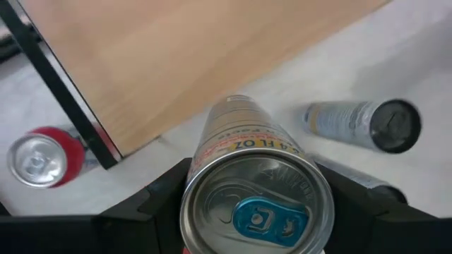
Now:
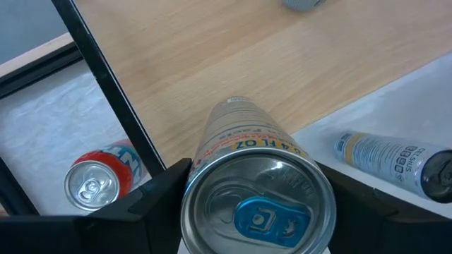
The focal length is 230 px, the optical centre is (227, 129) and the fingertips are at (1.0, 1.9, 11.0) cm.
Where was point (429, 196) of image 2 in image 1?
[381, 149]
